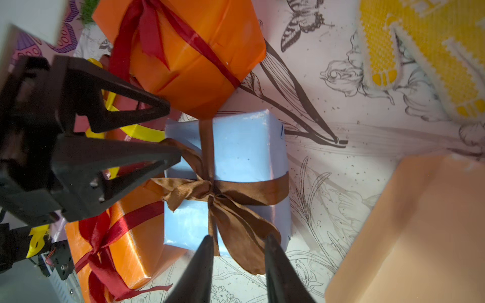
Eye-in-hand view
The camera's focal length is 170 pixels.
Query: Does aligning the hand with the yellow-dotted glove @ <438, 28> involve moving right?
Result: yes
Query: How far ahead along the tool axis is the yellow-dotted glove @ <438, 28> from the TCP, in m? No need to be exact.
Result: around 0.14 m
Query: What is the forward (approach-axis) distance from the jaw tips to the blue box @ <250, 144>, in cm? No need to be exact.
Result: around 8 cm
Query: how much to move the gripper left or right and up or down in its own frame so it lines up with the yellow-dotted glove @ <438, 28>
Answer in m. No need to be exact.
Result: 0.20 m to the right and 0.11 m up
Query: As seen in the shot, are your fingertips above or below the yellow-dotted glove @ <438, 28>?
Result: below
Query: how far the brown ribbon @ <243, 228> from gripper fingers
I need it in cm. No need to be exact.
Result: around 5 cm
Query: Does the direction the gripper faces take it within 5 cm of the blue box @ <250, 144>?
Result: yes
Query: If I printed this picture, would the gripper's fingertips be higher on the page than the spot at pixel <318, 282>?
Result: yes
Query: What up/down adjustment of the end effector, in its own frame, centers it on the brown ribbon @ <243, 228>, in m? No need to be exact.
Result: 0.03 m down
